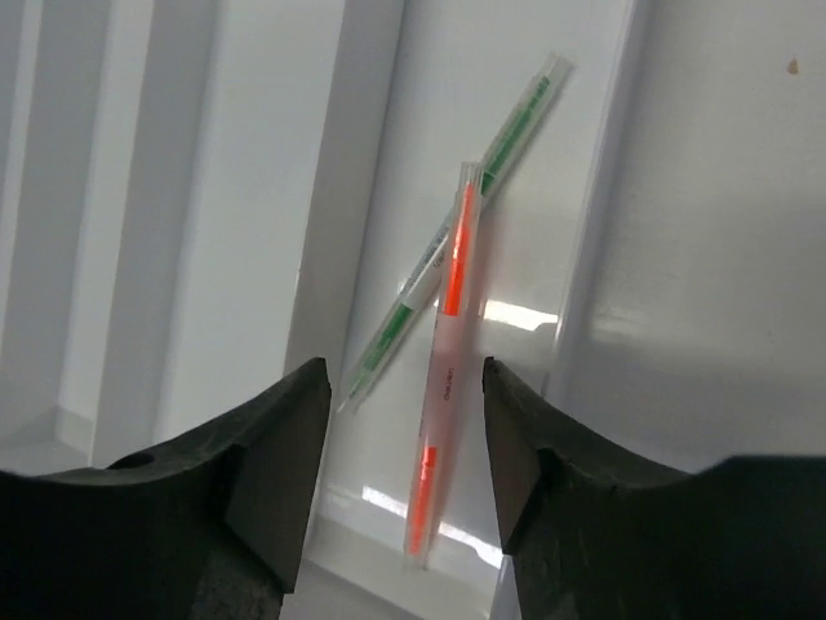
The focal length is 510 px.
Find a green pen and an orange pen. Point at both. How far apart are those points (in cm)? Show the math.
Green pen: pixel (514, 134), depth ≈ 17.5 cm
Orange pen: pixel (443, 390), depth ≈ 18.6 cm
Offset in the image plane ≈ 9.3 cm
Depth offset = 18.6 − 17.5 = 1.1 cm
Distance = √(offset in the image plane² + depth offset²) = √(9.3² + 1.1²) = 9.4 cm
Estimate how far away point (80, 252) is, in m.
0.271
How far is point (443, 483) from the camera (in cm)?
18.7
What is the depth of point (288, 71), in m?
0.213
